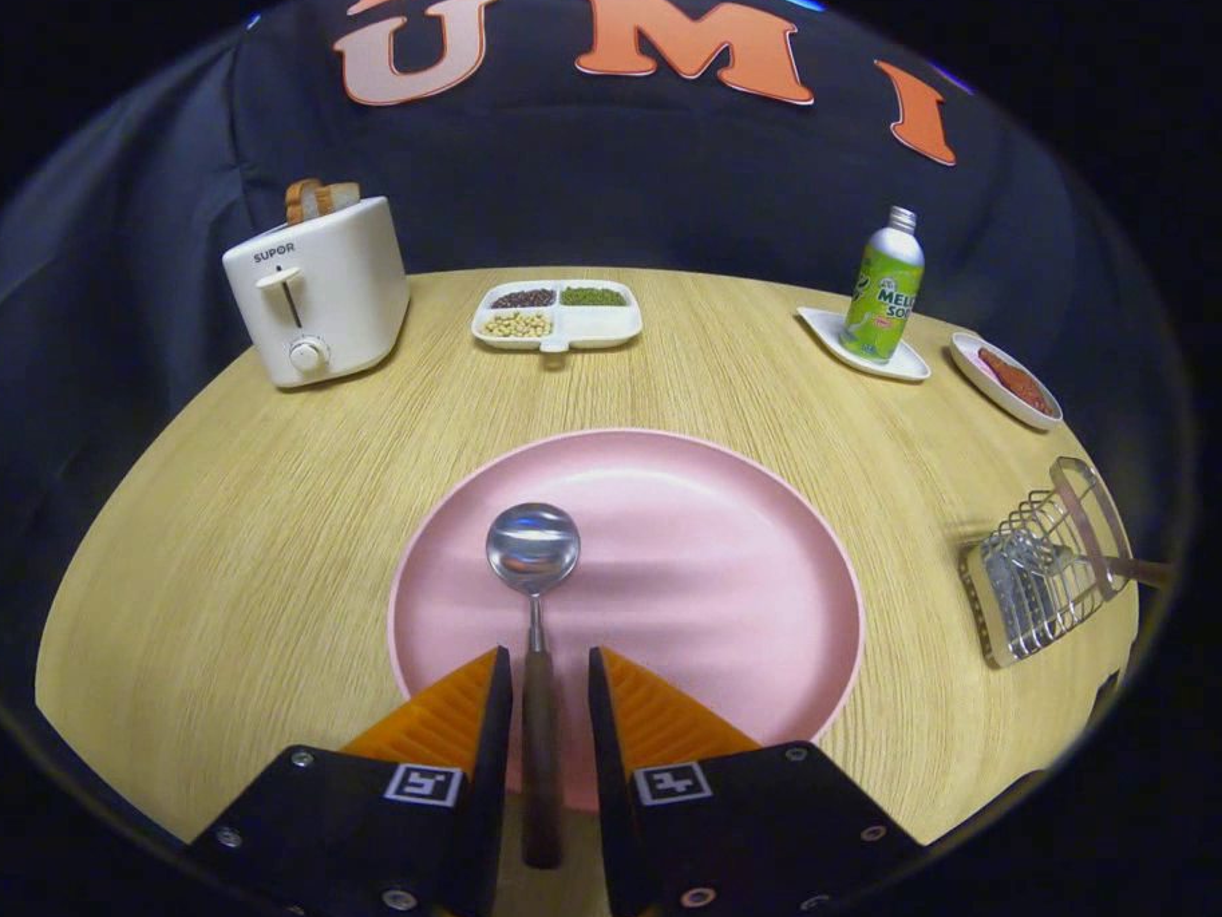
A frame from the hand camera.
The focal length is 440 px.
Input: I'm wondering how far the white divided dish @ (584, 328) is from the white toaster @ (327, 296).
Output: Around 0.225m.
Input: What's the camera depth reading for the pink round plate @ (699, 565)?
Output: Around 0.203m.
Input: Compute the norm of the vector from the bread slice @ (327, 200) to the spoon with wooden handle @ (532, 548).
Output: Around 0.374m.
